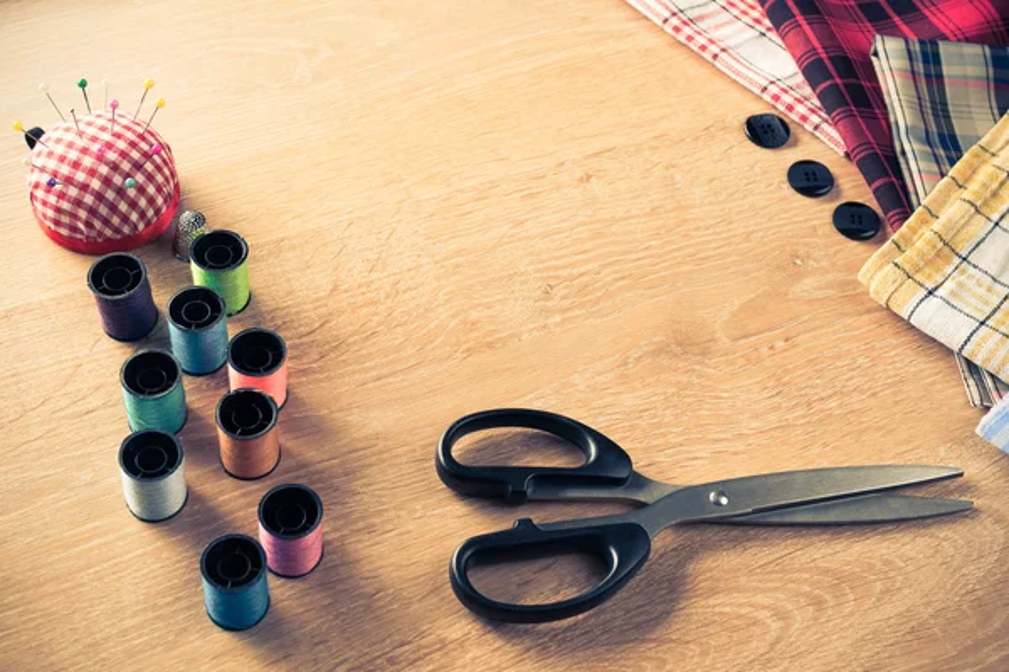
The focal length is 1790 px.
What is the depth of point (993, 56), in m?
0.81
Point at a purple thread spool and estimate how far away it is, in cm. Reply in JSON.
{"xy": [123, 296], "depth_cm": 67.7}
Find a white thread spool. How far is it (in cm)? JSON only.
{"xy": [153, 474], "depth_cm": 64.3}
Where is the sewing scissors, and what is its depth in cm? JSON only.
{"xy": [653, 514], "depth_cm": 67.2}
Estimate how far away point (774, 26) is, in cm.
84.8
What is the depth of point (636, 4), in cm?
85.7
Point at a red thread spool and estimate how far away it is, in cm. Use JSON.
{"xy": [291, 530], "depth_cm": 64.5}
